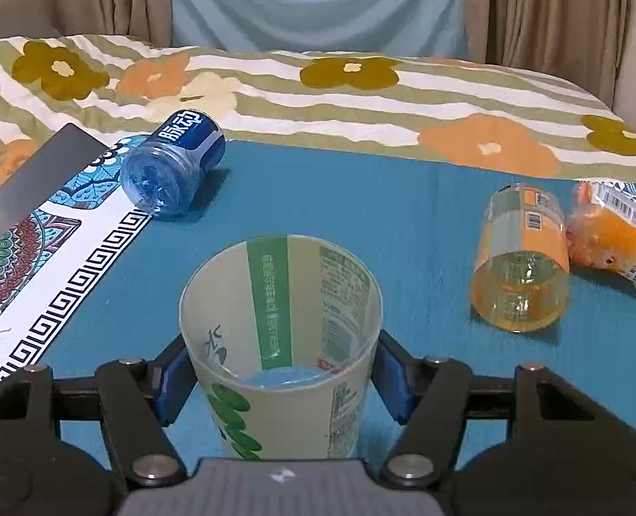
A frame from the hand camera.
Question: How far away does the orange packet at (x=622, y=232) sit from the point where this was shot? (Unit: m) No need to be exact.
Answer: ~0.24 m

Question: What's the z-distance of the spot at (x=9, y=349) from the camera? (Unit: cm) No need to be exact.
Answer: ~24 cm

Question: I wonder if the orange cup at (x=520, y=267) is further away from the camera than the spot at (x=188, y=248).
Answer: no

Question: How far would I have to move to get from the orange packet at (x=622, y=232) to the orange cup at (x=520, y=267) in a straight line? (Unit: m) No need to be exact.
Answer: ~0.10 m

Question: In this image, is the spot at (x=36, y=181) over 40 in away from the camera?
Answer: no

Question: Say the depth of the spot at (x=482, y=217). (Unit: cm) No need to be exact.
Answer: ~33 cm

